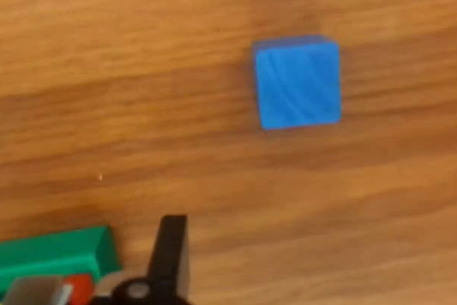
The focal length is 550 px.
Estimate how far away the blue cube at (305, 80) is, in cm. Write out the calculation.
Physical span ≈ 2.9 cm
Endpoints: (255, 86), (339, 77)
Apparent span = √((339 - 255)² + (86 - 77)²) = 84 px
Distance = focal length × physical span / apparent span = 550 × 2.9 / 84 = 19.0 cm
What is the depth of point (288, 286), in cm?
25.8
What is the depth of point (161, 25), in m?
0.21
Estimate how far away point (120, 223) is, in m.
0.24
